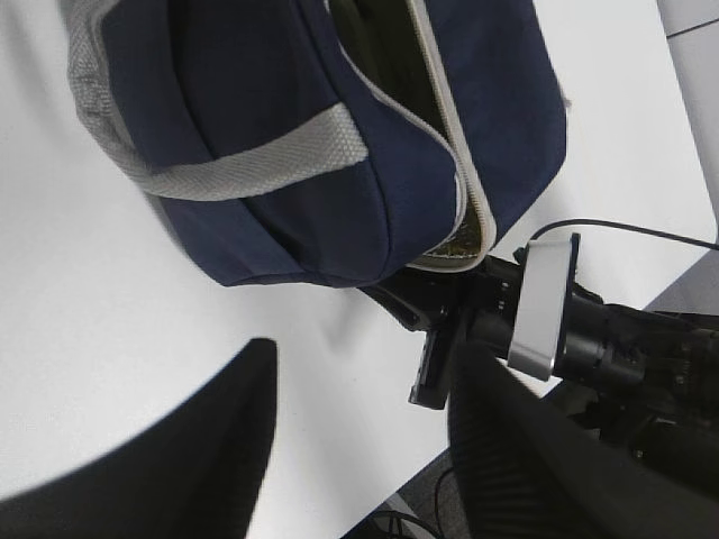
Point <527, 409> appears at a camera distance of 8.8 centimeters.
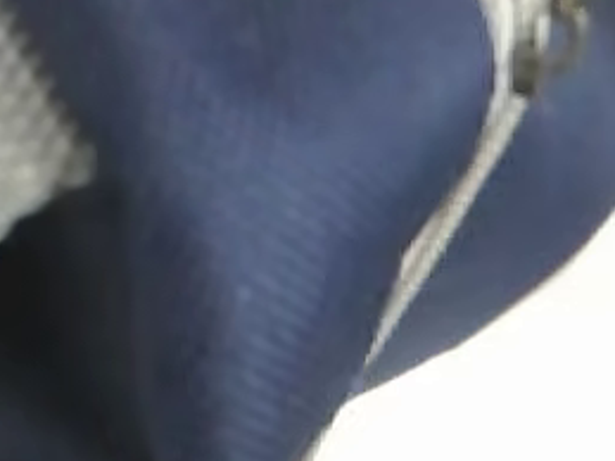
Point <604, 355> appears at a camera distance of 53.5 centimeters.
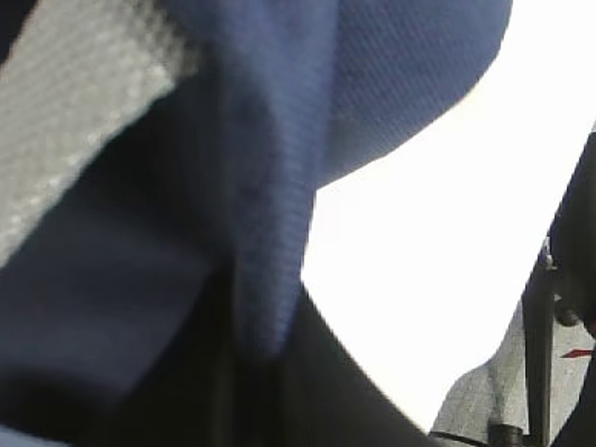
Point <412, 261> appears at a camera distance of 45.1 centimeters.
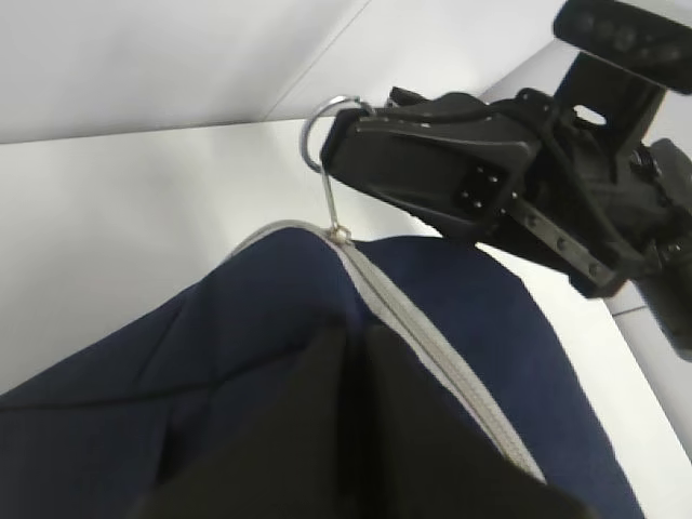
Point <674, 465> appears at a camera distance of 62.8 centimeters.
